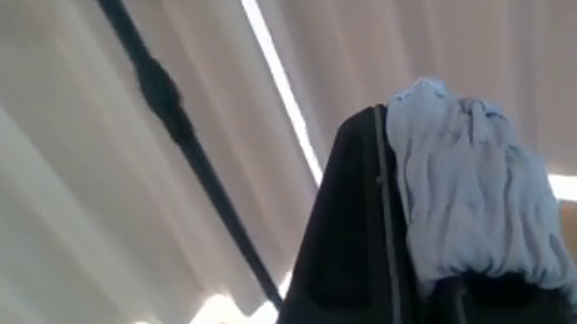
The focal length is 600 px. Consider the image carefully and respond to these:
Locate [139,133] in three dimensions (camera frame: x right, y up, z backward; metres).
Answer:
(-0.252, 0.049, -1.035)

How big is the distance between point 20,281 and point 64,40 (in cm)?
58.4

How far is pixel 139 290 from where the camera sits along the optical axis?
1.303 m

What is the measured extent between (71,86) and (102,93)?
47 mm

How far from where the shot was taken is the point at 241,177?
1.117 m

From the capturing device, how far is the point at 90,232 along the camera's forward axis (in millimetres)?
1173

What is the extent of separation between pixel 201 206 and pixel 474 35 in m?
0.595

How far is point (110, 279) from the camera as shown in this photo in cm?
127.4

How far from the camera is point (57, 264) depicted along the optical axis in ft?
4.049

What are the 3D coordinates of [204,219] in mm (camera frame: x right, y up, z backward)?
(-161, -111, -1178)

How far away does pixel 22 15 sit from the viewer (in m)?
0.893

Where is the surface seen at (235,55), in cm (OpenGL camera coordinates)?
(-8.3, 17.2, -95.6)

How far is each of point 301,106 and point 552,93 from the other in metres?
0.466

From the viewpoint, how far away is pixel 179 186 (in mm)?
1116

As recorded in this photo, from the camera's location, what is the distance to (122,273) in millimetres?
1263

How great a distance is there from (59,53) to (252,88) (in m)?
0.297

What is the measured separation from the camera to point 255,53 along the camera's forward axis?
3.147 ft

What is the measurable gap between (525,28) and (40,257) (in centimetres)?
100.8
